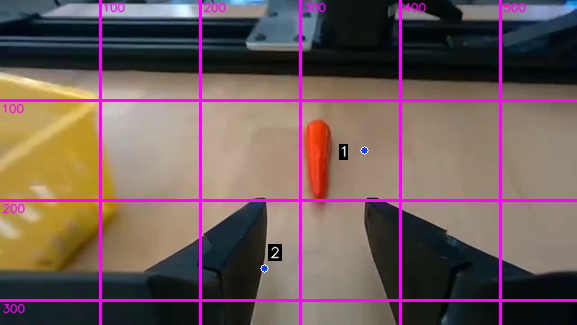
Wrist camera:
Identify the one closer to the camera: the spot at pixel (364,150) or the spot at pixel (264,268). The spot at pixel (264,268)
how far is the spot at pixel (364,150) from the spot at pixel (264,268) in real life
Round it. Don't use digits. Nine centimetres
